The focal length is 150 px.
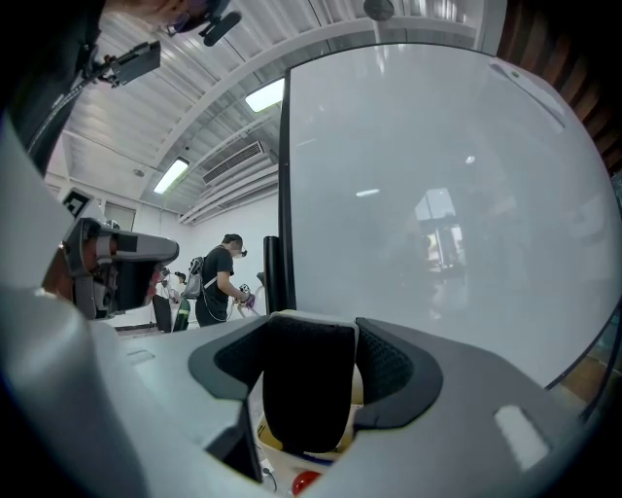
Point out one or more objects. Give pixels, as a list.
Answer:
- eraser [303, 389]

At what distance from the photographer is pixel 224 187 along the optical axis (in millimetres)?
2246

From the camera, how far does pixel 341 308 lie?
0.157 metres

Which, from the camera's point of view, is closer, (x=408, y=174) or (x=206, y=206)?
(x=408, y=174)

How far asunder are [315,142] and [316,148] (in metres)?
0.014

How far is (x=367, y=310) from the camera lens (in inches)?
5.80

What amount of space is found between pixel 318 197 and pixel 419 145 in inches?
6.15

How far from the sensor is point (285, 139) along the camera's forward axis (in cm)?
22.7

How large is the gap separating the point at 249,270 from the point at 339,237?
258.1 cm

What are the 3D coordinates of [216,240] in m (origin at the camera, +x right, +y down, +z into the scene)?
(-2.154, -0.119, 2.907)

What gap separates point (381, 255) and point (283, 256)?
4.78 inches

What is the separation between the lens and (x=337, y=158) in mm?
185

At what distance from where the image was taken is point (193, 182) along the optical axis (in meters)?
2.240

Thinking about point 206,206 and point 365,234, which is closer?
point 365,234

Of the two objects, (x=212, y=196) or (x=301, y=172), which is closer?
(x=301, y=172)

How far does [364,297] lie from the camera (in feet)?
0.495

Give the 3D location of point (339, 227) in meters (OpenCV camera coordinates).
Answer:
(0.031, -0.023, 0.172)

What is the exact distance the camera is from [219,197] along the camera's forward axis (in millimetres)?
2435
